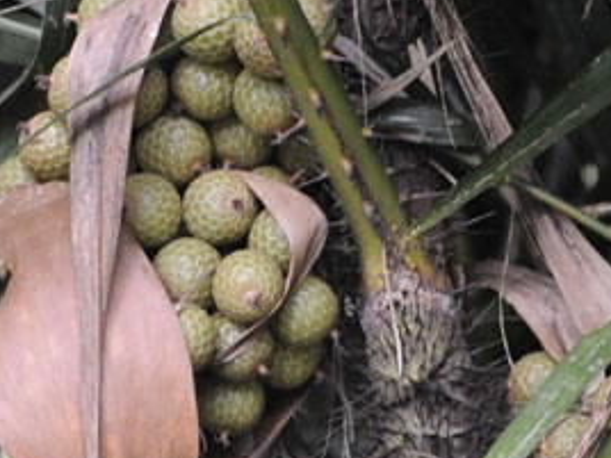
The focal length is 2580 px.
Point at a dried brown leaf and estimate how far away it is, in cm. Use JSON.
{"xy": [128, 422], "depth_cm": 85.4}
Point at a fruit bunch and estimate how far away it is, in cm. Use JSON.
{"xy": [210, 197], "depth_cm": 89.1}
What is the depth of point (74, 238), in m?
0.860
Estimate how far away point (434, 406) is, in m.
0.914
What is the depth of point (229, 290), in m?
0.879
